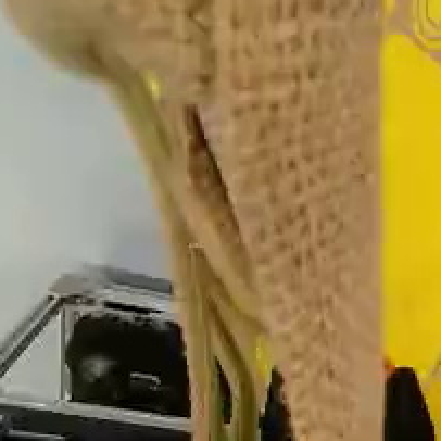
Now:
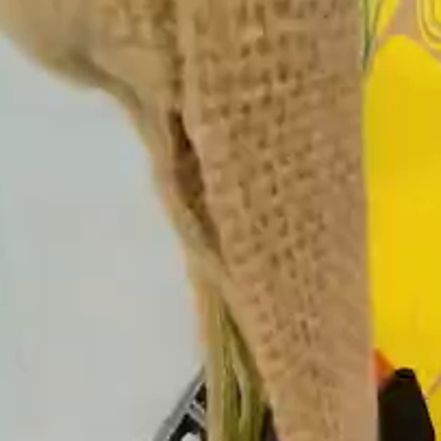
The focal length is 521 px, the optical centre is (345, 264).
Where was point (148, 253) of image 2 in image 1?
out of view
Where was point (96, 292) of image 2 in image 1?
out of view
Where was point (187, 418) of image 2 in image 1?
out of view
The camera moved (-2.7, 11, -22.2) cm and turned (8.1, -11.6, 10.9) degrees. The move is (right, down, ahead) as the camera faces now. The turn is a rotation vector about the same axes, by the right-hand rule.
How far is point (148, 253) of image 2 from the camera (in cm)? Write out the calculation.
Match in image 1: out of view, so can't triangulate
Estimated depth ≈ 105.3 cm
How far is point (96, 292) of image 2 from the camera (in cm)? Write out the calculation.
Match in image 1: out of view, so can't triangulate
Estimated depth ≈ 108.4 cm
